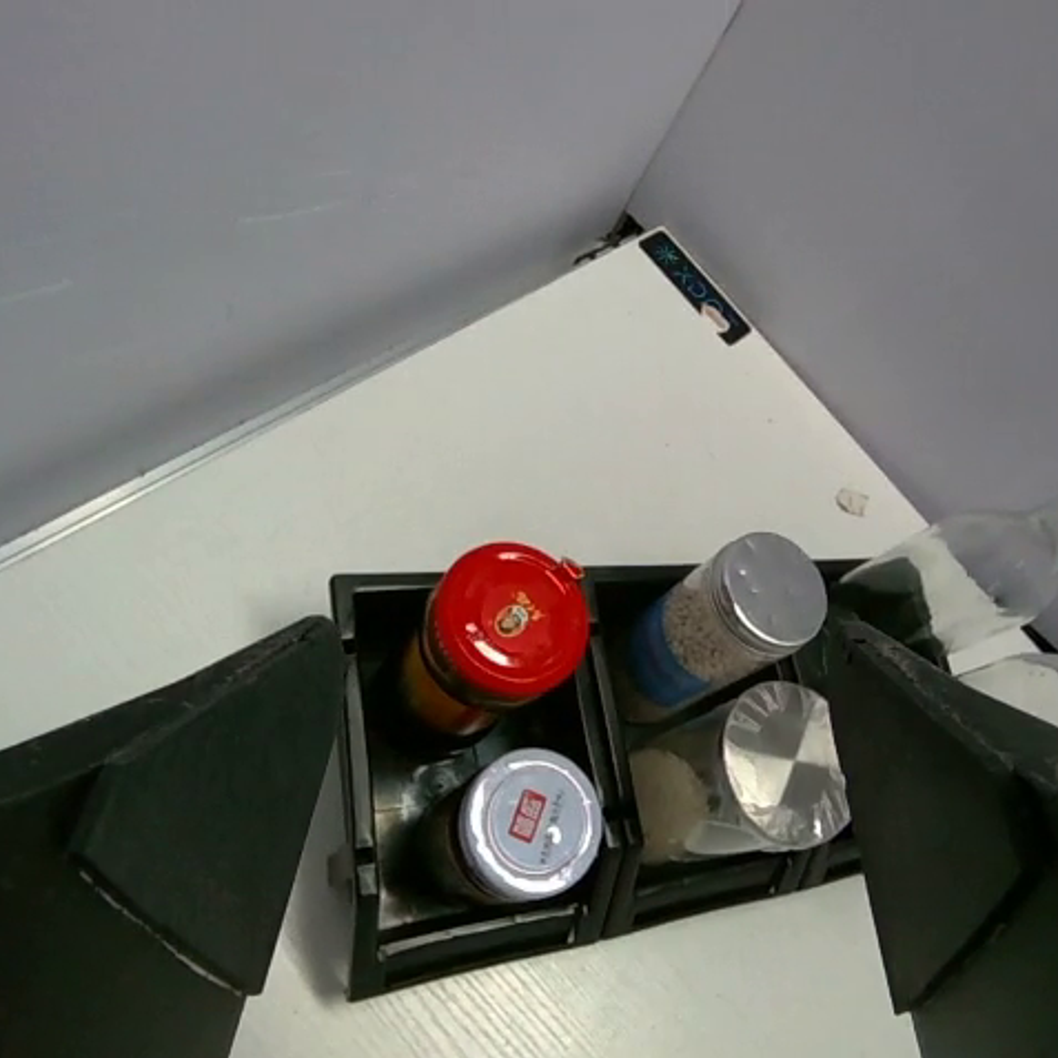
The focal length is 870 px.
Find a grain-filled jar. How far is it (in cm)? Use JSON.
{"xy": [750, 604], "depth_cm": 39.1}
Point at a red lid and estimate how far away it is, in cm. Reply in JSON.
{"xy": [509, 604], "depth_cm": 35.4}
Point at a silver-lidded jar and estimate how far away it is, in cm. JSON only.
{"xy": [513, 837], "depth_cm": 35.6}
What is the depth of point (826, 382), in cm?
69.8
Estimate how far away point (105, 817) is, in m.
0.08
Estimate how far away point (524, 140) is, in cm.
51.7
